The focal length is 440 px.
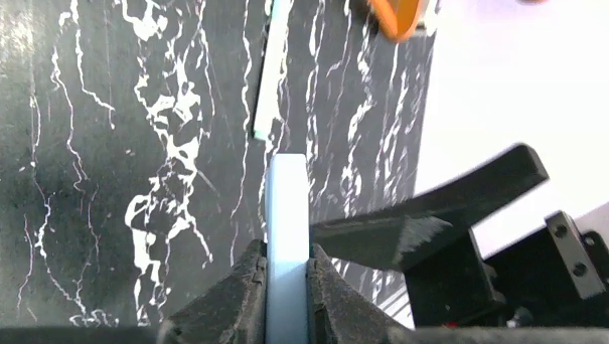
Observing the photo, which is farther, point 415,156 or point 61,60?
point 415,156

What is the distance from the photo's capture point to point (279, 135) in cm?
37.8

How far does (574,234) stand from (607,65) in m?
0.53

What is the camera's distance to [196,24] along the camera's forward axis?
284 millimetres

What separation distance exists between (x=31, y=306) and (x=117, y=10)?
0.16m

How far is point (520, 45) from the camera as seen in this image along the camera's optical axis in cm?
65.5

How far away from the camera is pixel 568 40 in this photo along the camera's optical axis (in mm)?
622

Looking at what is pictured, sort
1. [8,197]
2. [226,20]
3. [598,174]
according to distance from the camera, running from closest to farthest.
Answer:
[8,197] → [226,20] → [598,174]

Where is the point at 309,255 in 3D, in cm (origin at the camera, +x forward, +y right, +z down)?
(12.8, 0.1, 2.5)

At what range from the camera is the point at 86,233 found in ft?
0.78

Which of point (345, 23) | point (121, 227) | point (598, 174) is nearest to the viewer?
point (121, 227)

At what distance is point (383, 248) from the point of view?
231mm

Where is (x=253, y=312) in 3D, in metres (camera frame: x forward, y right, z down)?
(0.088, -0.011, 0.029)

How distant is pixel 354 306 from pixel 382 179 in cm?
51.1

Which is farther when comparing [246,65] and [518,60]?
[518,60]

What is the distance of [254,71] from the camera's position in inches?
13.33

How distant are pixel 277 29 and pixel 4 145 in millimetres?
214

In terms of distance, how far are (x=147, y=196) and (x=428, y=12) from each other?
45.8cm

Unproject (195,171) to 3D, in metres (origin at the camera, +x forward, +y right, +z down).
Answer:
(0.301, -0.076, 0.000)

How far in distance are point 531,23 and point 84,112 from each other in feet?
2.09

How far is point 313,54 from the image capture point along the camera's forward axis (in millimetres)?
406

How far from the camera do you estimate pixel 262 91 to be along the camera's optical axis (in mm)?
344

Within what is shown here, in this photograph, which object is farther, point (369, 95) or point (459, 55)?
point (459, 55)
